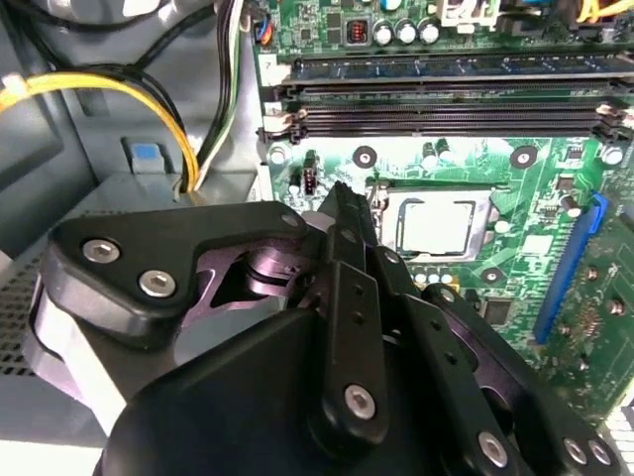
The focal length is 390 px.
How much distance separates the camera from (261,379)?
6.7 cm

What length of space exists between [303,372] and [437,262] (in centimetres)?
17.1

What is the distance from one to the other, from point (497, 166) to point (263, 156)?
12.0cm

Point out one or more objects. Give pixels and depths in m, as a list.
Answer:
- cpu (435,225): 0.207 m

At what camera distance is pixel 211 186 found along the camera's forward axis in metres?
0.207

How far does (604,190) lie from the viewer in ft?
0.627

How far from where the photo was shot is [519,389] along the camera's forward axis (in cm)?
9.4

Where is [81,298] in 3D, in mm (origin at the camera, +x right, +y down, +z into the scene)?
(-40, 11, 66)

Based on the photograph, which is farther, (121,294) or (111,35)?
(111,35)

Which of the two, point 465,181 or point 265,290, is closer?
point 265,290

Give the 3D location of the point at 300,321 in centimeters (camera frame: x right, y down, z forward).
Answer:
(-0.3, 1.9, 8.5)

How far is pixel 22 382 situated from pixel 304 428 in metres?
0.099

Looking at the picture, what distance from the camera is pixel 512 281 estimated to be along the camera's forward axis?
0.230 meters

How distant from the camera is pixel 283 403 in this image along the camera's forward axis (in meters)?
0.065

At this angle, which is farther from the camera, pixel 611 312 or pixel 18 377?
pixel 611 312

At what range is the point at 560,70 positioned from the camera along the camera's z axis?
0.138 meters

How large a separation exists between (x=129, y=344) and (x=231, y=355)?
0.018 metres

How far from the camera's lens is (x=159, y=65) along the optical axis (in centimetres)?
19.0
